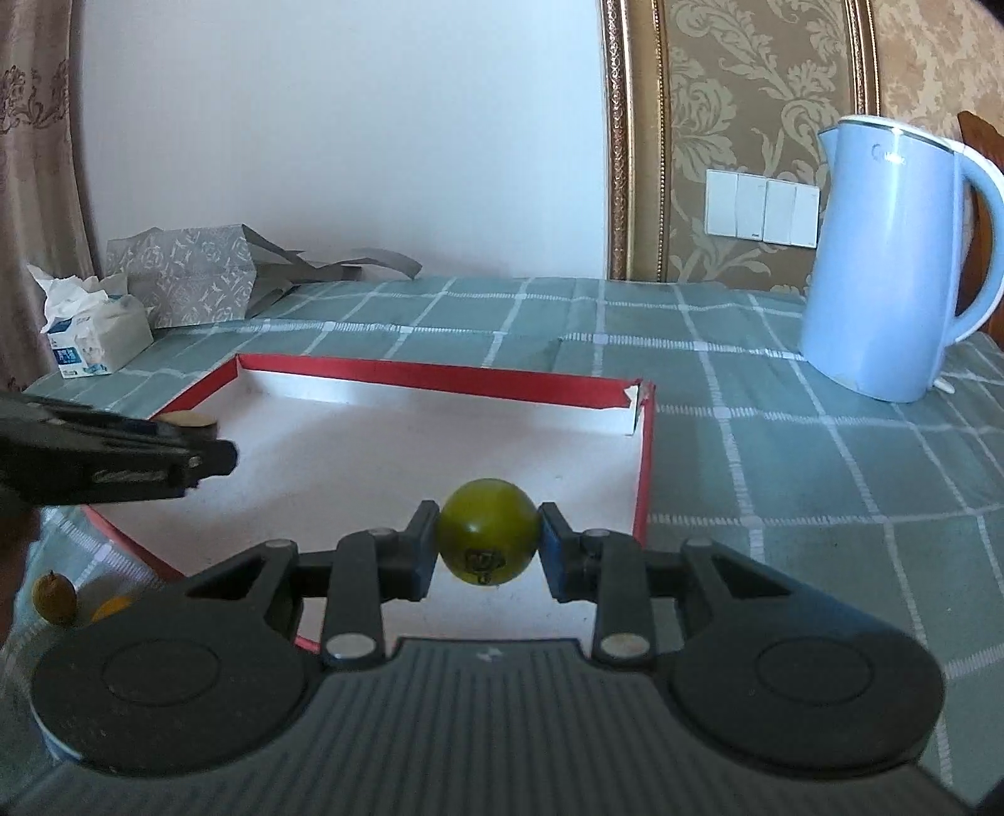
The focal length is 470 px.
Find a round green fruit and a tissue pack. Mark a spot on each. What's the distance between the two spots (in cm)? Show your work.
Round green fruit: pixel (488, 540), depth ≈ 12.0 cm
Tissue pack: pixel (95, 333), depth ≈ 39.4 cm
Difference in the image plane ≈ 47.0 cm
Depth difference = 39.4 - 12.0 = 27.4 cm
Straight-line distance = √(difference in the image plane² + depth difference²) = √(47.0² + 27.4²) = 54.4 cm
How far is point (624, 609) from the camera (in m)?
0.07
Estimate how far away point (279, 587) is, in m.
0.07
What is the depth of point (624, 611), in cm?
6.5
